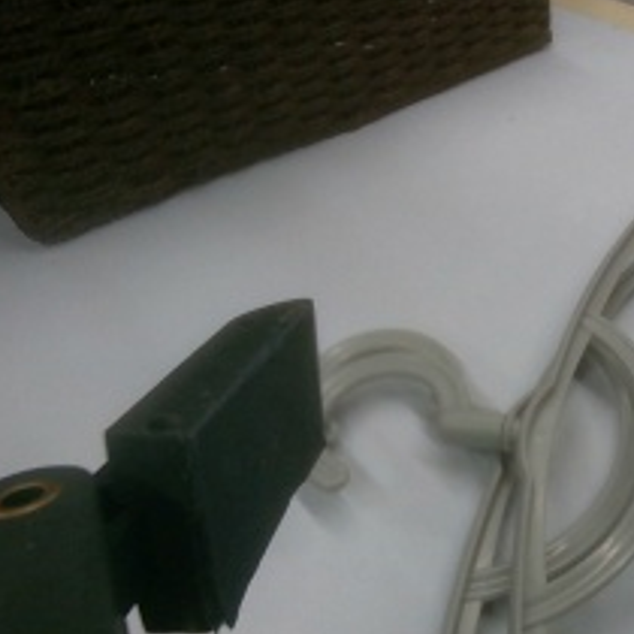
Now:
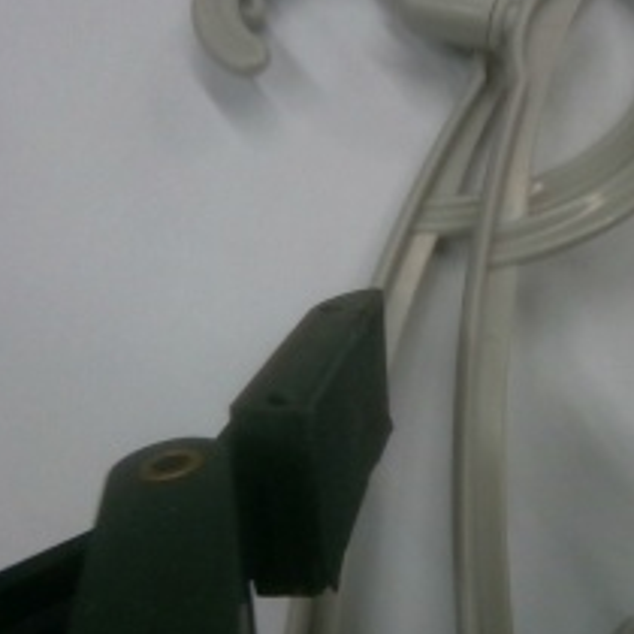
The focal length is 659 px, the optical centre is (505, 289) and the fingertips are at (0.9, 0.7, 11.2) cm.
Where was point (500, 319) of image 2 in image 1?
out of view
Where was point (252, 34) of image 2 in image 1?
[334, 456]
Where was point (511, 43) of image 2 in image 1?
[518, 445]
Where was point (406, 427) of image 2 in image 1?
out of view
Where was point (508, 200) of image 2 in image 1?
[532, 567]
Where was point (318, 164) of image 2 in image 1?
[388, 551]
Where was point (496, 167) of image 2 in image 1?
[520, 539]
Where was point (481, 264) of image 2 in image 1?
[518, 626]
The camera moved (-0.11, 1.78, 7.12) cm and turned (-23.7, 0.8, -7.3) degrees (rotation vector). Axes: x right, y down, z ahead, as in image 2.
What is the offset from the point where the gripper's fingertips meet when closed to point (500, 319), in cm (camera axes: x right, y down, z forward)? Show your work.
Same point in image 1: out of view, so can't triangulate
Estimated depth: about 14.2 cm
Right of the camera = (x - centre x) * depth / focal length = (500 - 505) * 14.2 / 659 = -0.1 cm
Down from the camera = (y - centre y) * depth / focal length = (319 - 289) * 14.2 / 659 = 0.6 cm
From the fingertips = (right, down, depth) - fingertips = (-0.1, 0.6, 14.2) - (0.9, 0.7, 11.2) = (-1.0, -0.1, 3.0) cm
If I closed now, would that point be between the fingertips? no
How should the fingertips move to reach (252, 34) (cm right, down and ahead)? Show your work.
Same point in image 1: (334, 456)
Lens distortion: small
With the camera's turn undone = (334, 456) rotated by (23.7, -0.8, 7.3) degrees = (324, 156)
Shift in y = 156 - 34 = 122 px
Pixels from centre = 156 - 289 = -133 px
Depth = (focal length * move down - pixels from centre * move ahead) / shift = (659 * 1.78 - (-133) * 7.12) / 122 = (1173.02 - (-946.96)) / 122 = 2119.98 / 122 = 17.4 cm
Right of the camera = (x - centre x) * depth / focal length = (252 - 505) * 17.4 / 659 = -6.7 cm
Down from the camera = (y - centre y) * depth / focal length = (34 - 289) * 17.4 / 659 = -6.7 cm
From the fingertips = (right, down, depth) - fingertips = (-6.7, -6.7, 17.4) - (0.9, 0.7, 11.2) = (-7.6, -7.4, 6.2) cm
If I closed now, would that point be between the fingertips? no
